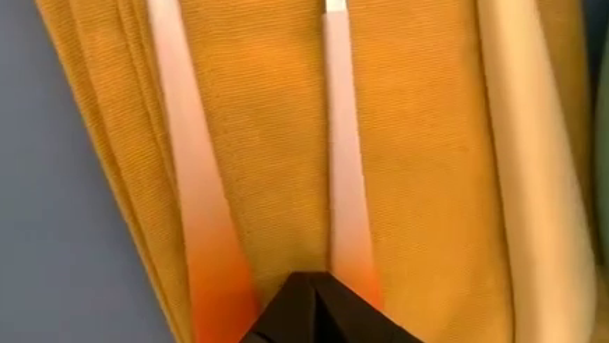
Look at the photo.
dist the napkin @ 274,218 to pixel 23,108: 6.0 cm
depth reading for the napkin @ 274,218: 10.6 cm
pixel 116,264 camera distance: 10.0 cm
pixel 23,108 compared to pixel 542,149, nearer: pixel 23,108
